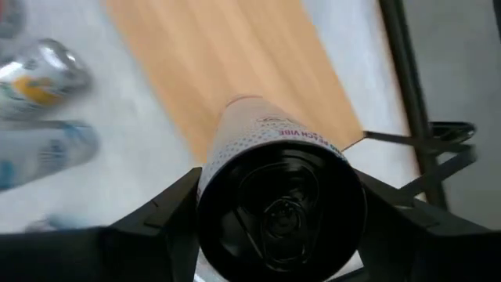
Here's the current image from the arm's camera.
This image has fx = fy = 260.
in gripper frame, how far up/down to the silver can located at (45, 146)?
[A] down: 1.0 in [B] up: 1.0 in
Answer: A
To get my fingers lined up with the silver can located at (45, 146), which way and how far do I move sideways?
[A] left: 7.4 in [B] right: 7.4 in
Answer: A
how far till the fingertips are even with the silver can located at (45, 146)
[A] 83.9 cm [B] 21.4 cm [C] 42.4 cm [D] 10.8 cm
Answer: D
